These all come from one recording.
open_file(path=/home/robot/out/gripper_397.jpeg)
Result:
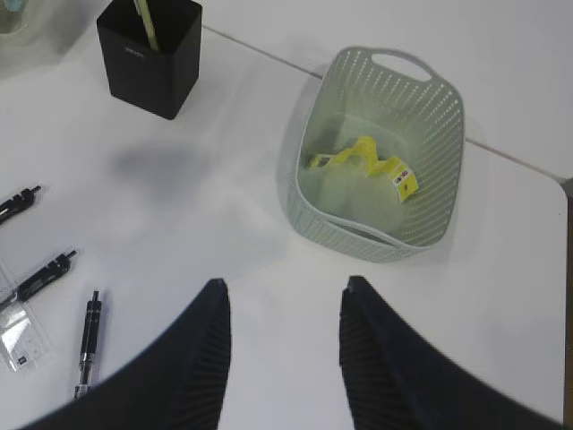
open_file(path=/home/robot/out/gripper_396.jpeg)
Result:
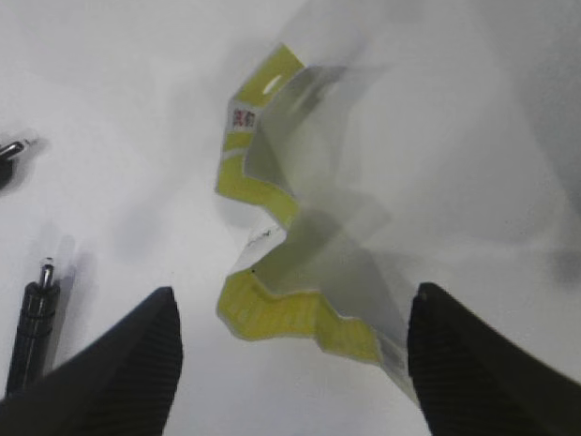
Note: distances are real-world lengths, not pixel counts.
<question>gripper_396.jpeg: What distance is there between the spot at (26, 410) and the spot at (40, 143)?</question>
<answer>approximately 12.5 centimetres</answer>
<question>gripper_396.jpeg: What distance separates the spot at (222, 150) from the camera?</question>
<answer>approximately 15.8 centimetres</answer>
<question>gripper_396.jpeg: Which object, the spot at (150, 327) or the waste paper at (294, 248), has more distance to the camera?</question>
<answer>the waste paper at (294, 248)</answer>
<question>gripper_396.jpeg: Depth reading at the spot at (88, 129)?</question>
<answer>approximately 16.5 centimetres</answer>
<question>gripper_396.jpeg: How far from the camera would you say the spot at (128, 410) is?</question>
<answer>approximately 8.8 centimetres</answer>
